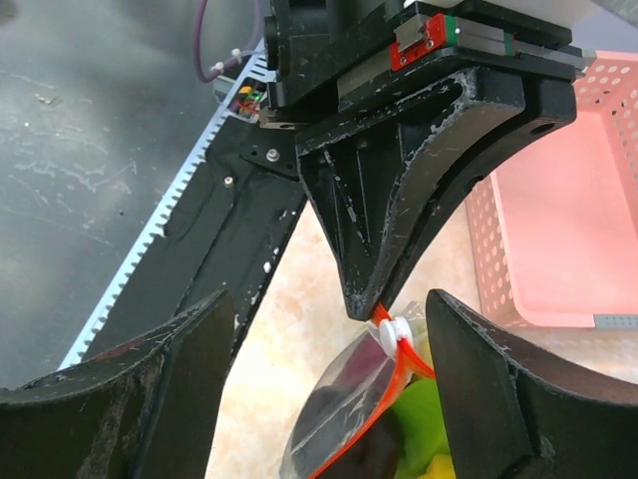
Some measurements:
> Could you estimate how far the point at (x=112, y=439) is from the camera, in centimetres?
It's roughly 7 centimetres from the lens.
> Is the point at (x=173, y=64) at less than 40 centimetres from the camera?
no
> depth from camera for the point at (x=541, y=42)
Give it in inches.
5 inches from the camera.
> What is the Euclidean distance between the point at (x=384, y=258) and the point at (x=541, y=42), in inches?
Close to 4 inches.
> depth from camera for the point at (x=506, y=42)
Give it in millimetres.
Roughly 113 millimetres.
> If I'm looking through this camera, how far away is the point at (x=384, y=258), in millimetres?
The point at (x=384, y=258) sits about 169 millimetres away.
